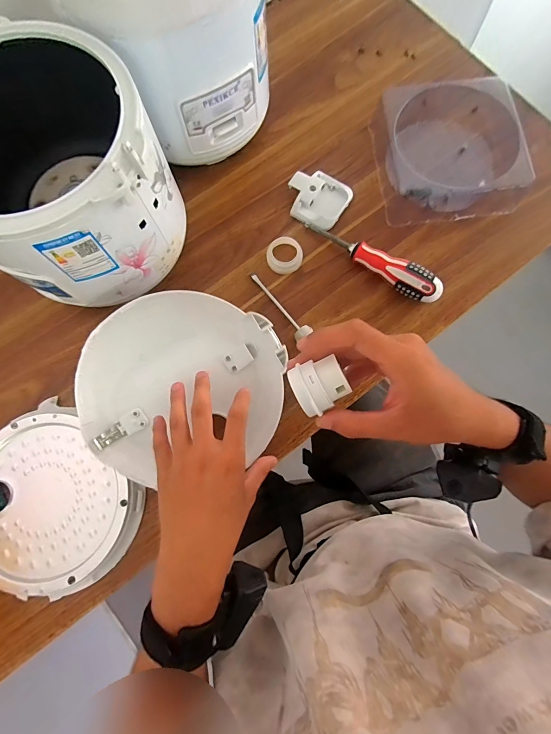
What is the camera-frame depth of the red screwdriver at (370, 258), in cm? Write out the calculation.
Edges: (306, 222), (437, 300)
Real size parallel to the image plane ≈ 18.8 cm
Size in pixels = √((437 - 306)² + (300 - 222)²) = 152 px
Focal length ≈ 340 px
Depth = focal length × real size / size in pixels = 340 × 18.8 / 152 = 42.1 cm
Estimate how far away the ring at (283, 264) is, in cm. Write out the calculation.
Edges: (284, 236), (284, 275)
Real size parallel to the image plane ≈ 5.0 cm
Size in pixels = 275 - 236 = 39 px
Depth = focal length × real size / size in pixels = 340 × 5.0 / 39 = 43.6 cm
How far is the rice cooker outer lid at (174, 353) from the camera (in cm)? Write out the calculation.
Edges: (74, 389), (284, 389)
Real size parallel to the image plane ≈ 22.4 cm
Size in pixels = 284 - 74 = 210 px
Depth = focal length × real size / size in pixels = 340 × 22.4 / 210 = 36.3 cm
